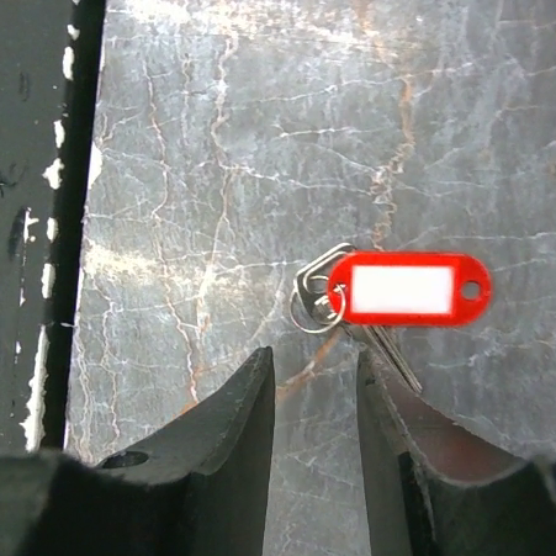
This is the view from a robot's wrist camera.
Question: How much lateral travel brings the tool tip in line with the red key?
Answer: 2.7 cm to the right

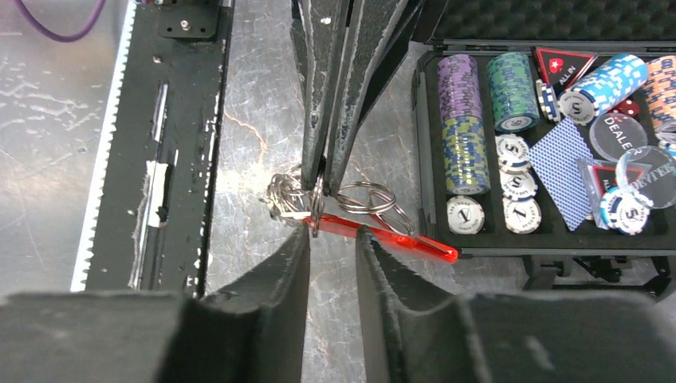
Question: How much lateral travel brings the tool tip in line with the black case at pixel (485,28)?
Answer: 15.8 cm to the right

